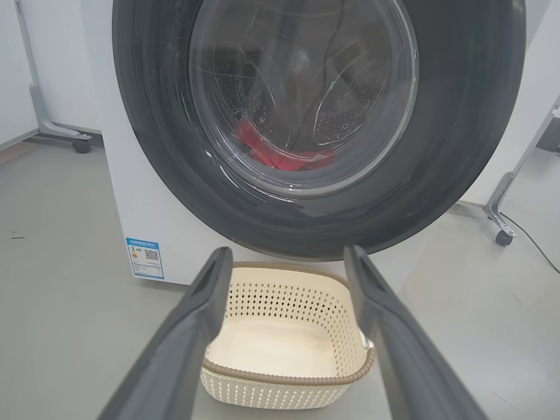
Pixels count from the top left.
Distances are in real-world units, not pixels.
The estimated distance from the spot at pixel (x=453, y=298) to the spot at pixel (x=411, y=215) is 44.3 cm.
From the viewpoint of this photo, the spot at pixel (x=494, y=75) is 27.4 cm away.
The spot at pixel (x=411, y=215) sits 35.4 cm from the camera.
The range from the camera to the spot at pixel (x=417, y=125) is 34.4 cm.
